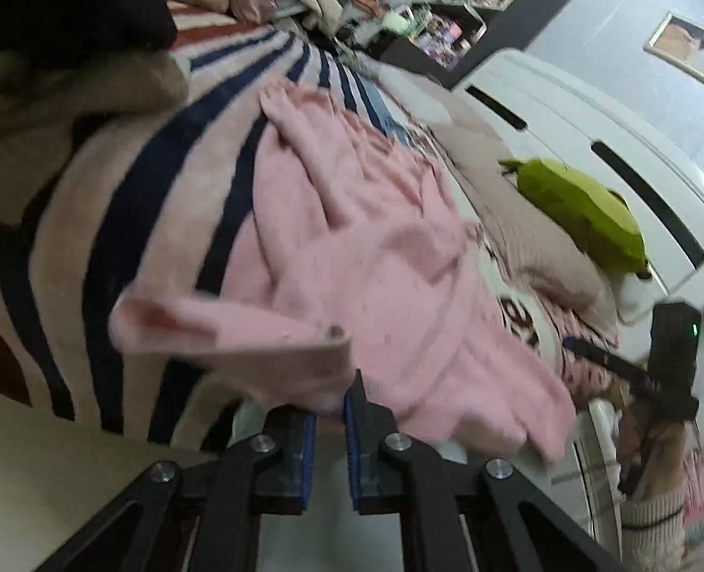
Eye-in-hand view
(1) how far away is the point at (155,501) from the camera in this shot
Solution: About 2.0 in from the camera.
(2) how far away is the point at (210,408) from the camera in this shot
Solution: About 11.0 in from the camera.
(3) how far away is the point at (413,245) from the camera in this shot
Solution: About 8.8 in from the camera.
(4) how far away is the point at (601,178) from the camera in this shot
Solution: About 29.3 in from the camera.
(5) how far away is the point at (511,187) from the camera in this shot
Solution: About 25.5 in from the camera.
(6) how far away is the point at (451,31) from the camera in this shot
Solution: About 65.8 in from the camera.
